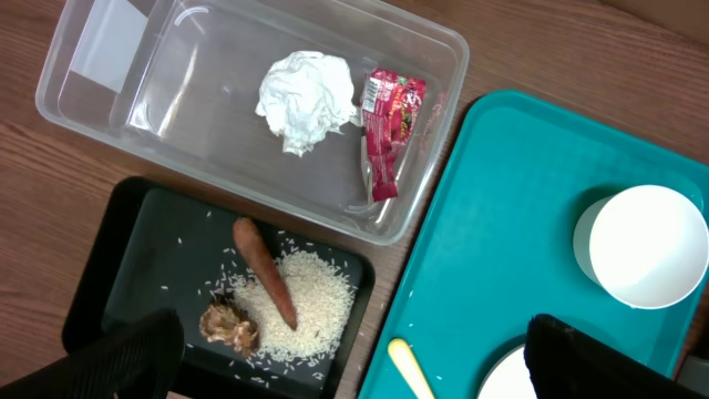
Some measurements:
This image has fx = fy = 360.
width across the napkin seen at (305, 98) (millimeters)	95
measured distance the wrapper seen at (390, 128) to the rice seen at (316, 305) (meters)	0.202
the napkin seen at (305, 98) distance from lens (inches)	13.0
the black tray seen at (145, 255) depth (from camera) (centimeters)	38.3
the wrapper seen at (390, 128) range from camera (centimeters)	37.7
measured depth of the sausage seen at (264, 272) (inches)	14.3
